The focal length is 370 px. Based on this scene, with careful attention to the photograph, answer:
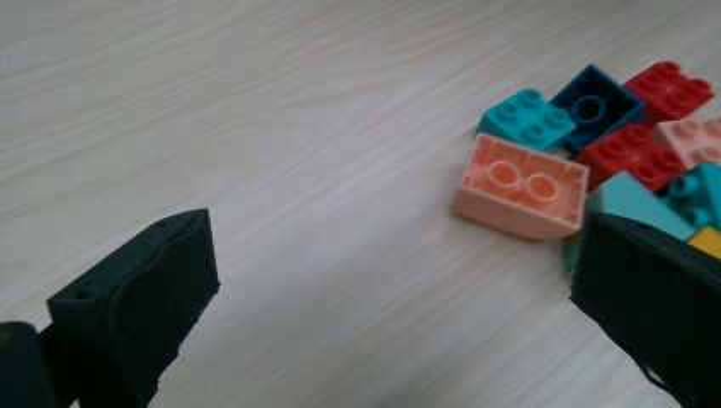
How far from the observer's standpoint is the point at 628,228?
2.98 inches

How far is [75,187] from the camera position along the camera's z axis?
0.176 meters

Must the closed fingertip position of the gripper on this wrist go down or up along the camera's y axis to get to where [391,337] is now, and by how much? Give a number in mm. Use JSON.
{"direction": "down", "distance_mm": 44}

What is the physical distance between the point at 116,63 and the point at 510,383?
266 millimetres

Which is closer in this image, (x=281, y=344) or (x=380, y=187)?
(x=281, y=344)

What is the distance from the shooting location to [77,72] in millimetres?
216

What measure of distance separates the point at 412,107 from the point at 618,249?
0.145 meters

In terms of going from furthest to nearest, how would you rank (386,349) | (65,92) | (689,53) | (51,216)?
(689,53) → (65,92) → (51,216) → (386,349)

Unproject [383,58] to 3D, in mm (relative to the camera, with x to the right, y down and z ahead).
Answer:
(14, -89, 225)

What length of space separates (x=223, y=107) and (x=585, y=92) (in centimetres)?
18.9

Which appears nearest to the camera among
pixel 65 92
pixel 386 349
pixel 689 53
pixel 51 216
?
pixel 386 349

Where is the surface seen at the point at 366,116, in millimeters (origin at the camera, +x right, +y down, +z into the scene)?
(3, -48, 200)

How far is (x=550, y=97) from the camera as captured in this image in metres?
0.209

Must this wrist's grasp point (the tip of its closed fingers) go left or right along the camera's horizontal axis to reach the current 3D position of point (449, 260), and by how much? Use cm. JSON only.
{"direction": "right", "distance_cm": 2.9}

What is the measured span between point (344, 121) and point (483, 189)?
0.083 meters

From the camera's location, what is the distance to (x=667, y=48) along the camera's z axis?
23.3 centimetres

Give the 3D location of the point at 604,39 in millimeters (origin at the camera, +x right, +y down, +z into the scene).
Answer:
(158, -106, 236)

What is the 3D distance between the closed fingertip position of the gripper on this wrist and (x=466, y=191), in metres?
0.052

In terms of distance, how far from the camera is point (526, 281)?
15.4cm

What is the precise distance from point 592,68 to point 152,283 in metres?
0.204

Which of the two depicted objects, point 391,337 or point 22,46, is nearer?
point 391,337

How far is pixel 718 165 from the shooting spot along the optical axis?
0.147m

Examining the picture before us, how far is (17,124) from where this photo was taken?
7.68 inches

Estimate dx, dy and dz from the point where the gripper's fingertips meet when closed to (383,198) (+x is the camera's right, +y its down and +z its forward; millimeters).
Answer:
(1, -10, 61)

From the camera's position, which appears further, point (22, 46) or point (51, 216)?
point (22, 46)

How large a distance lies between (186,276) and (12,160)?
7.01 inches

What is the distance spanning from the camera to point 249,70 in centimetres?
21.8
